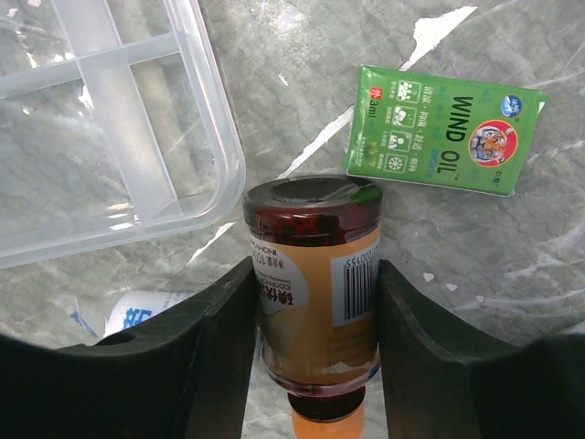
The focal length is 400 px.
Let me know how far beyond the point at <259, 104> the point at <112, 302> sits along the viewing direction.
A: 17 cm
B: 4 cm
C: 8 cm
B
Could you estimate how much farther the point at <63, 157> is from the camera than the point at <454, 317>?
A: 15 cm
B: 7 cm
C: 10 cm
B
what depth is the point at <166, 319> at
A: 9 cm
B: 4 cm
A
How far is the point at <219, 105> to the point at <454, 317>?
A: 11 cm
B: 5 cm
A
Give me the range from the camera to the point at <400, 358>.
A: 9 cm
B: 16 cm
A
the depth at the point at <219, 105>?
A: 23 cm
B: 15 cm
B
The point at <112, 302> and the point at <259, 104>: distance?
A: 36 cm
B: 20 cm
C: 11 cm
C
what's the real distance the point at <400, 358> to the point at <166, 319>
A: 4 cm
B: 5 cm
B
